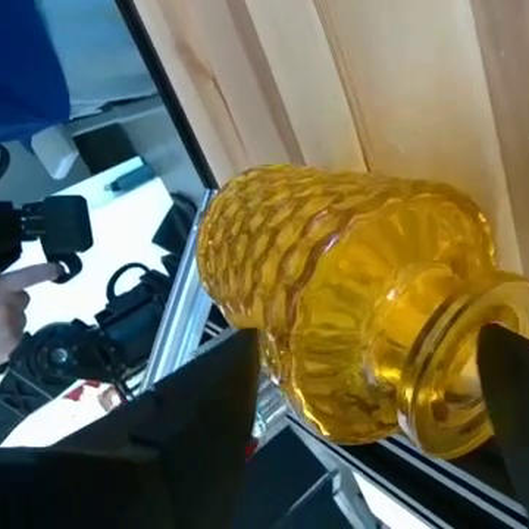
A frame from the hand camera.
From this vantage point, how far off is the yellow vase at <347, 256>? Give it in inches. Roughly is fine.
4 inches
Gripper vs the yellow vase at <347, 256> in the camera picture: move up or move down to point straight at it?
up
